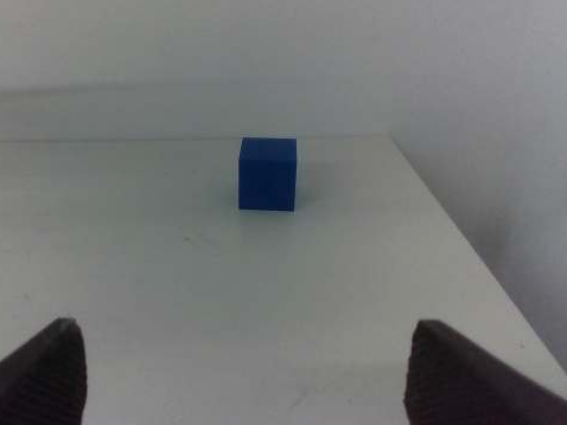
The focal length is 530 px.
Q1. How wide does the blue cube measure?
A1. 4.9cm

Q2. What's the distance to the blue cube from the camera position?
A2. 46.6cm

